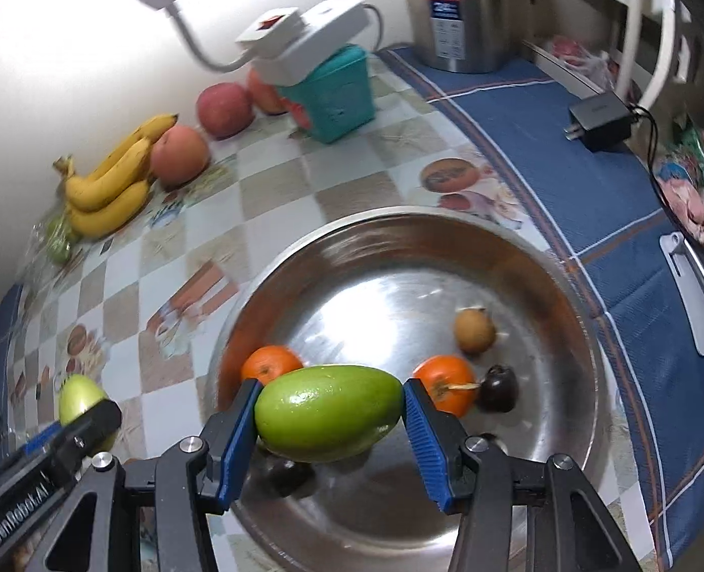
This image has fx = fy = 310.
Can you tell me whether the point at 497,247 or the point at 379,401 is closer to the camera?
the point at 379,401
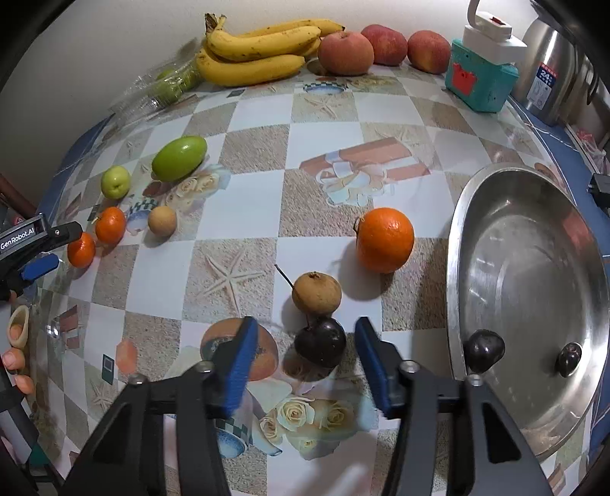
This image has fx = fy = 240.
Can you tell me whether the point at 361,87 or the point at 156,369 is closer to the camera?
the point at 156,369
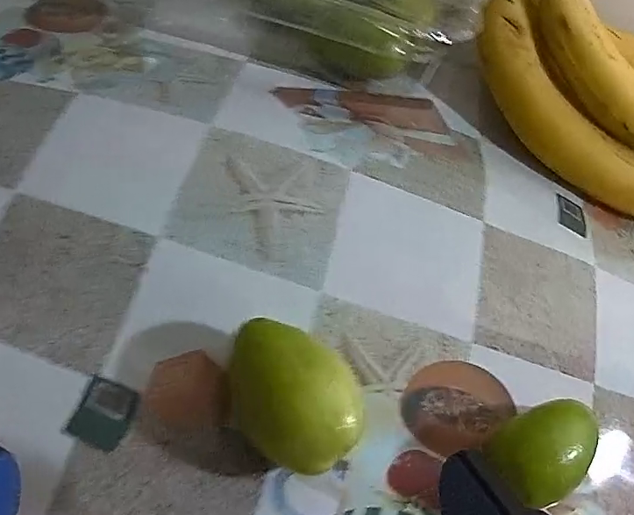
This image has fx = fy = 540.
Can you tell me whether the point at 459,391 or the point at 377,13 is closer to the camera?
the point at 459,391
